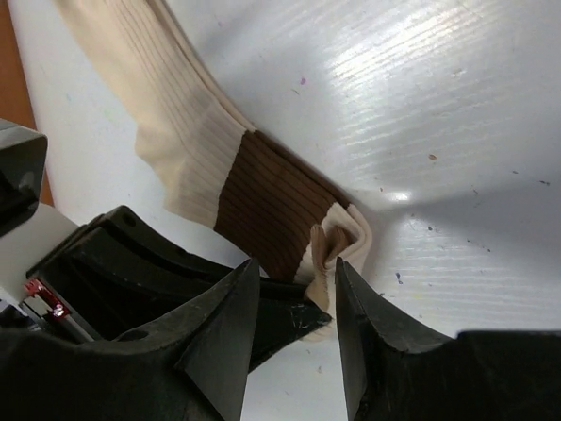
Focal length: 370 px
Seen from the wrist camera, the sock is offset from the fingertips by 4.1cm left.
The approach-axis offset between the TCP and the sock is 7.9cm.
